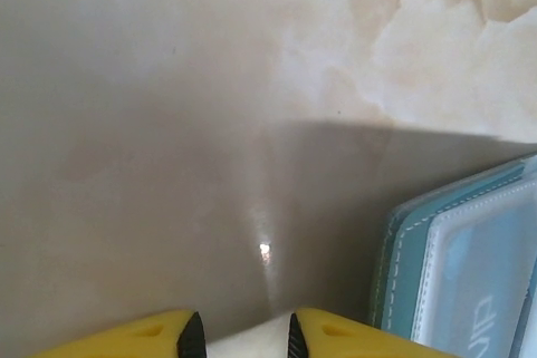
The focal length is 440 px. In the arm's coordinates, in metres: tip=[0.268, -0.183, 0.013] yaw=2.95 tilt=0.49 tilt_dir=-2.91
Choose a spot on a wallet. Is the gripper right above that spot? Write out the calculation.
Wallet: pixel (488, 278)
Going straight down, the gripper lands at: (238, 322)
Offset right in the image ≈ 0.054 m
Offset up in the image ≈ 0.007 m
Image right, in the arm's axes = (cos(yaw), sin(yaw)) = (cos(2.95), sin(2.95)) = (-0.982, 0.190)
Image up, in the arm's axes = (-sin(yaw), cos(yaw)) = (-0.190, -0.982)
Move = offset right × image right + offset up × image up = 0.054 × (-0.982, 0.190) + 0.007 × (-0.190, -0.982) = (-0.054, 0.003) m
New position = tip + move = (0.268, -0.183) + (-0.054, 0.003) = (0.214, -0.180) m
Length of the move = √((-0.054)² + 0.003²) = 0.054 m
Lined up (within 0.02 m)? 0.054 ≥ 0.02, so no
